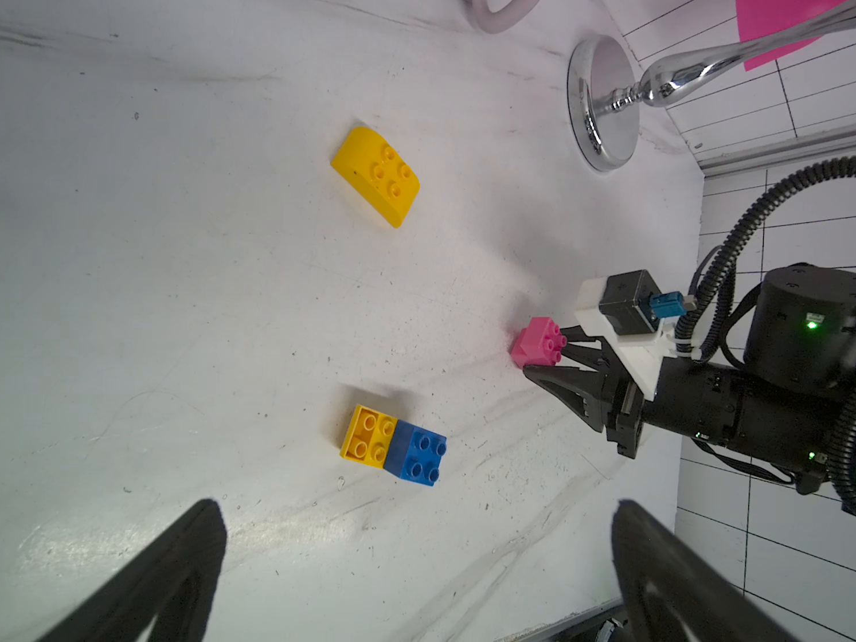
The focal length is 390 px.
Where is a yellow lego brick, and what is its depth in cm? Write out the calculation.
Location: (369, 163)
Endpoints: (346, 140), (411, 205)
Apparent span = sqrt((411 - 346)^2 + (205 - 140)^2) = 92 px
Actual span: about 6.1 cm
Depth = focal length * actual span / apparent span = 390 * 6.1 / 92 = 25.9 cm
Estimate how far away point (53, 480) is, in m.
0.170
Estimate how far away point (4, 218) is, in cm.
16.1
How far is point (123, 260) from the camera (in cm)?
18.6
